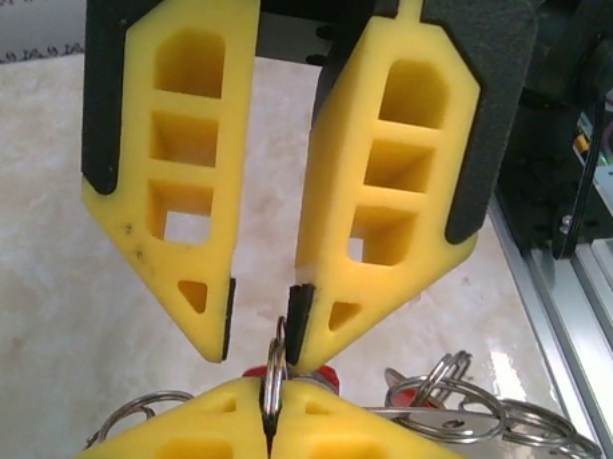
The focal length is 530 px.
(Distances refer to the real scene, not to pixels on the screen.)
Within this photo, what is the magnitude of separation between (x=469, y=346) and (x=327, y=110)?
0.911 feet

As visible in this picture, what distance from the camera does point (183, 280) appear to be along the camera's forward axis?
0.089 metres

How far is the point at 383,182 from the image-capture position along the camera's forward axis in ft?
0.332

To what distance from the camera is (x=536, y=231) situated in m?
0.395

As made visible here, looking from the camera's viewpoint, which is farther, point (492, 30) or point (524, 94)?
point (524, 94)

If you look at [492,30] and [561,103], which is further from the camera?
[561,103]

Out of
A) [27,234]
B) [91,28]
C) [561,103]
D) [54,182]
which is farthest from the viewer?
[54,182]

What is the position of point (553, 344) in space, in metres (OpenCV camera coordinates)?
(0.156, 0.073, 0.345)

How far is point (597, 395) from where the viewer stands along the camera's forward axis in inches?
12.75

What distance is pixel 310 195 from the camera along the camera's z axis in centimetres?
11.0

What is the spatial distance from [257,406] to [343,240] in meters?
0.030

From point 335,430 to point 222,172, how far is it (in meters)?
0.043

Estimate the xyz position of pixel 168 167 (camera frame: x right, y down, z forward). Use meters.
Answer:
(-0.022, -0.010, 0.083)

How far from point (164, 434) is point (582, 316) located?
1.142 ft

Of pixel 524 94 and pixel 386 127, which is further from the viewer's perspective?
pixel 524 94

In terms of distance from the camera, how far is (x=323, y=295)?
9.0cm

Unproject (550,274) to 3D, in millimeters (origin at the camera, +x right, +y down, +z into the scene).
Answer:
(169, 31, 377)

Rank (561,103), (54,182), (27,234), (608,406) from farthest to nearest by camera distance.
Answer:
1. (54,182)
2. (27,234)
3. (561,103)
4. (608,406)

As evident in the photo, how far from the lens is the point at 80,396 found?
34.1 centimetres

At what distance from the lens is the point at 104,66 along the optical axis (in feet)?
0.257

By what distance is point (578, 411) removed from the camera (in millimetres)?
319

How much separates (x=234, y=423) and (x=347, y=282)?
0.098 feet

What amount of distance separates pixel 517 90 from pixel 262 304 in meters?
0.306
